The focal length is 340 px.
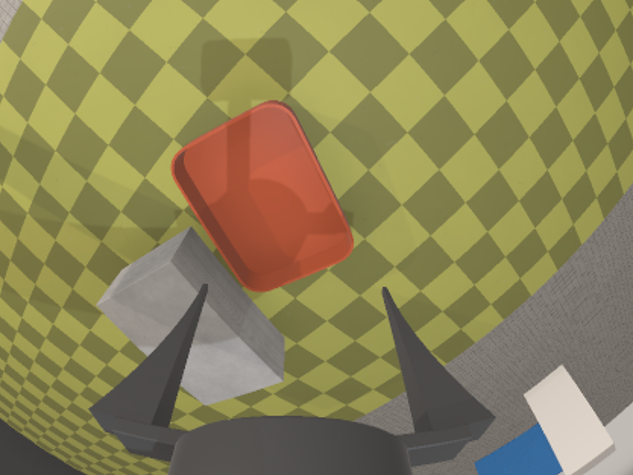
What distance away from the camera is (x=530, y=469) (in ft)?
5.72

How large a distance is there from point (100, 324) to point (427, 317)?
0.45 m

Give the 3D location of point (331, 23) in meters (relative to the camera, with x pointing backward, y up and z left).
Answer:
(-0.260, 0.187, -0.016)

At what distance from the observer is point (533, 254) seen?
15.49 inches

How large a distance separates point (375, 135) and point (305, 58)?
9.8 cm

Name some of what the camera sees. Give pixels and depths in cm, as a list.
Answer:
- tray [264, 198]: 33.1 cm
- box [225, 327]: 31.6 cm

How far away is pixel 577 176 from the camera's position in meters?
0.35

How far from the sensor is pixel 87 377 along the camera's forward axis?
46.7 centimetres

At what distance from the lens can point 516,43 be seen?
271 millimetres

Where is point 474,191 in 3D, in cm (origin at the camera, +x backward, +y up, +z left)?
(-34.6, 4.6, -17.4)

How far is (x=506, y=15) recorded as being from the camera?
0.26 metres

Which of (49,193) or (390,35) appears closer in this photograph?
(390,35)

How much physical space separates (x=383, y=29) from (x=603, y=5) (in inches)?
12.26

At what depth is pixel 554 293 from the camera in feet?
4.29

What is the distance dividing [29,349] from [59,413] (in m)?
0.22

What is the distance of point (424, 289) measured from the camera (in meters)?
0.40
